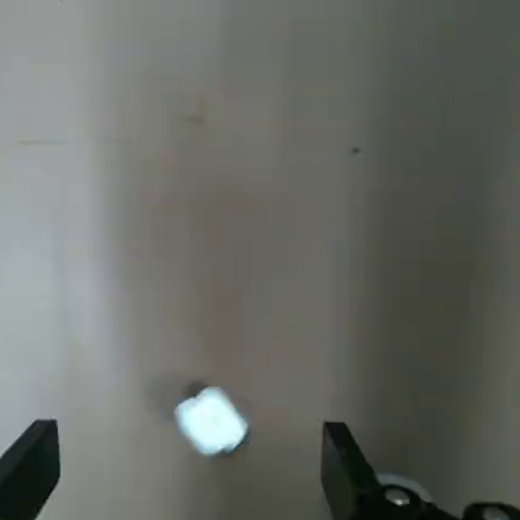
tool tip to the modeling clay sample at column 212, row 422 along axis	13.4 cm
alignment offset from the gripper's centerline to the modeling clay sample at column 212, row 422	right: 0.3 cm / down: 5.8 cm
